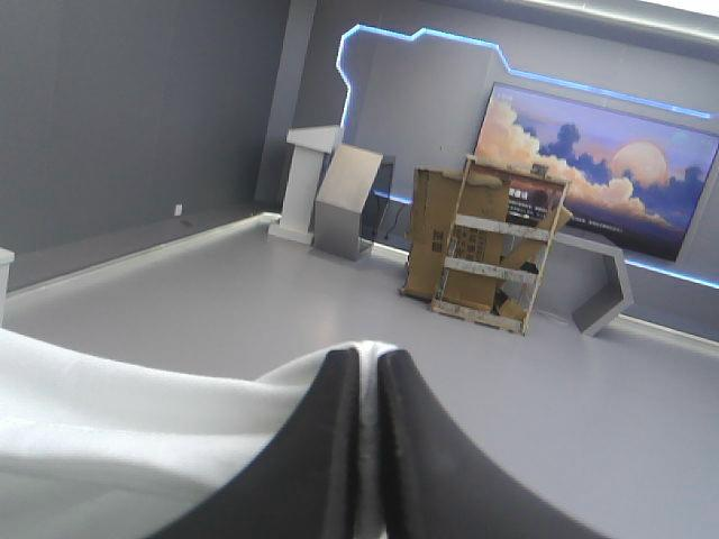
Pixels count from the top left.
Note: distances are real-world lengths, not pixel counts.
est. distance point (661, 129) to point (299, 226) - 3.3 m
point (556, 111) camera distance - 4.8 m
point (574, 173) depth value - 4.8 m
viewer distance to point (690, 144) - 4.6 m
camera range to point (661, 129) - 4.6 m
